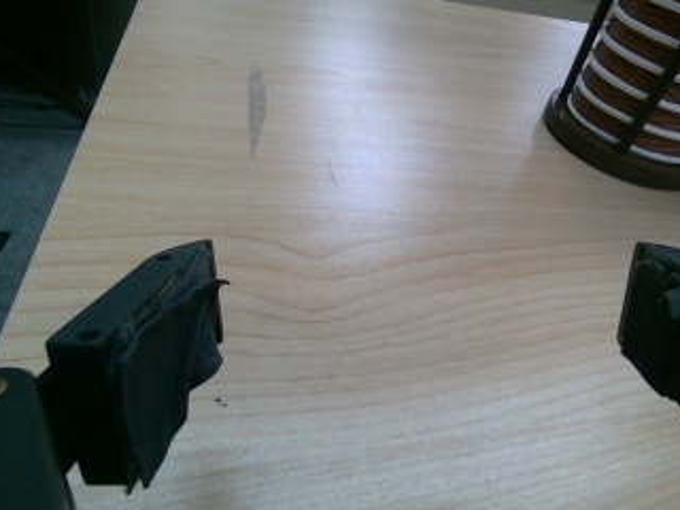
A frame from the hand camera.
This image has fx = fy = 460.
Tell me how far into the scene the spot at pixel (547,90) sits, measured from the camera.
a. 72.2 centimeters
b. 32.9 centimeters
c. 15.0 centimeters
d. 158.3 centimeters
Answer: b.
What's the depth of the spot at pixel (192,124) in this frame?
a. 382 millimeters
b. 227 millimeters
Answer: b.
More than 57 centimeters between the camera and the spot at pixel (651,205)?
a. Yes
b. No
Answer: b.
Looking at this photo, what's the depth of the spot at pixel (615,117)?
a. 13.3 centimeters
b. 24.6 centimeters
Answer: b.
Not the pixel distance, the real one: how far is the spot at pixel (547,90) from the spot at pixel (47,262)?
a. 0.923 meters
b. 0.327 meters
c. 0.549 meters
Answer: b.
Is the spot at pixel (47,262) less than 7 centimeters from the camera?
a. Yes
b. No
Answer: b.
